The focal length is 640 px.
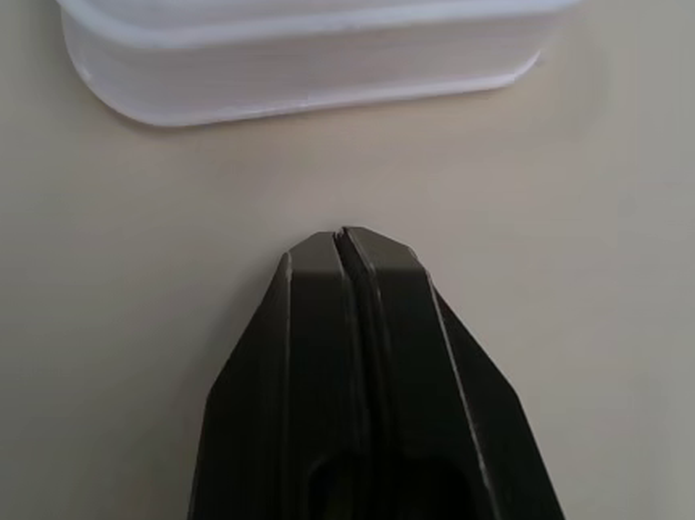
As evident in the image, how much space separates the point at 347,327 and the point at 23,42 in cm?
7.7

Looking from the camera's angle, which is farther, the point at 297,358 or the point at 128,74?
the point at 128,74

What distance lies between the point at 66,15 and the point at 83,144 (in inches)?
0.87

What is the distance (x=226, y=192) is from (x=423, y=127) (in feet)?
0.119

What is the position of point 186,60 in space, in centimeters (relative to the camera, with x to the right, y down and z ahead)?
(-2.2, -2.7, 8.4)

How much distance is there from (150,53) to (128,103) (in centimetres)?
1.3

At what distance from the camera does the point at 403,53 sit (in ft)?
0.312

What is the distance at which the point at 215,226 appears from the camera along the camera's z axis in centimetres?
9.9

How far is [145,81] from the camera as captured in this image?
0.088 meters

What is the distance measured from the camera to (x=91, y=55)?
3.42 inches

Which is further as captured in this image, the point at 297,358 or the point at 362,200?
the point at 362,200

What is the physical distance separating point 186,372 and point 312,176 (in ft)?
0.121

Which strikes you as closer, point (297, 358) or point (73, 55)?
point (297, 358)

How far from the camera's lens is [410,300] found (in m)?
0.070

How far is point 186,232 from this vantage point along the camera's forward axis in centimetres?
9.8

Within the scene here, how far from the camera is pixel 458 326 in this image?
0.072 metres

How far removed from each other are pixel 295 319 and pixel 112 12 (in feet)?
0.154

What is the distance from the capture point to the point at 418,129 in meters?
0.111

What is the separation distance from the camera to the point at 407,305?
69 mm

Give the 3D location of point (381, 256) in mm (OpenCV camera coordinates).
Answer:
(4, 0, 77)

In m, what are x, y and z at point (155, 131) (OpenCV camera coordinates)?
(-0.031, -0.021, 0.101)
